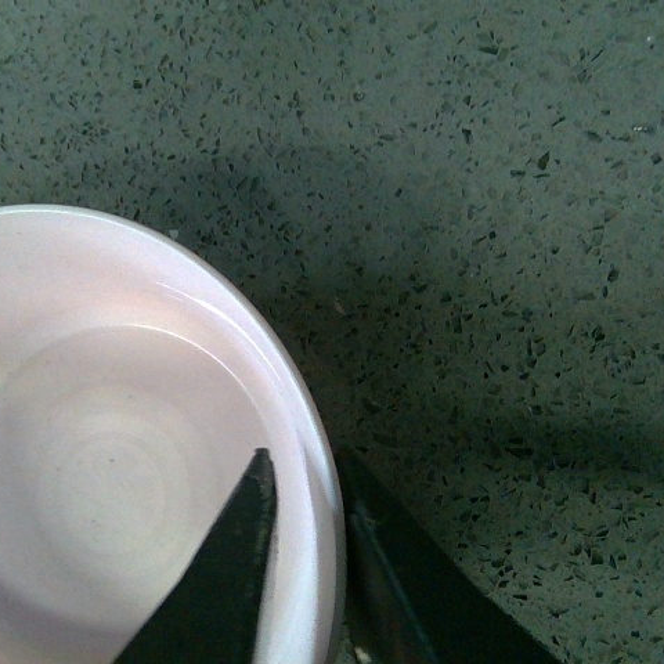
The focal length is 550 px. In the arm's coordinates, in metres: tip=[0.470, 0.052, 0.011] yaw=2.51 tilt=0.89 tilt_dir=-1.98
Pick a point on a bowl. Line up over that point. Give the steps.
Bowl: at (49, 393)
Spot straight below the gripper: (299, 462)
Offset right in the image: about -0.069 m
Offset up in the image: about 0.021 m
Image right, in the arm's axes = (cos(yaw), sin(yaw)) = (cos(2.51), sin(2.51)) = (-0.807, 0.590)
Image up, in the arm's axes = (-sin(yaw), cos(yaw)) = (-0.590, -0.807)
Move = offset right * image right + offset up * image up = -0.069 * (-0.807, 0.590) + 0.021 * (-0.590, -0.807) = (0.043, -0.058) m
New position = tip + move = (0.470, 0.052) + (0.043, -0.058) = (0.513, -0.006) m
Length of the move = sqrt(0.043^2 + (-0.058)^2) = 0.072 m
Lined up before moving (within 0.02 m)? 0.072 >= 0.02, so no
